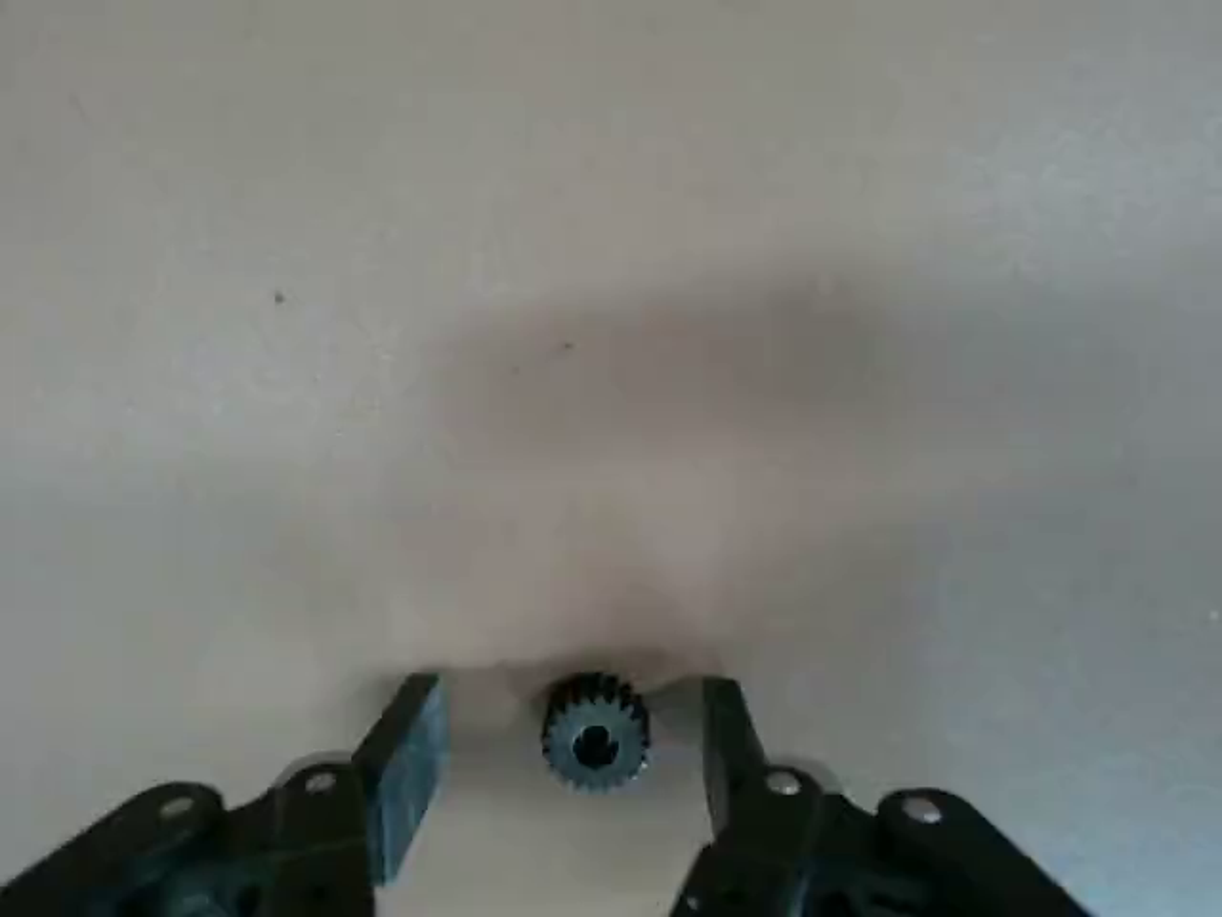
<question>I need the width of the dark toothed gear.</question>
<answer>~2.1 cm</answer>
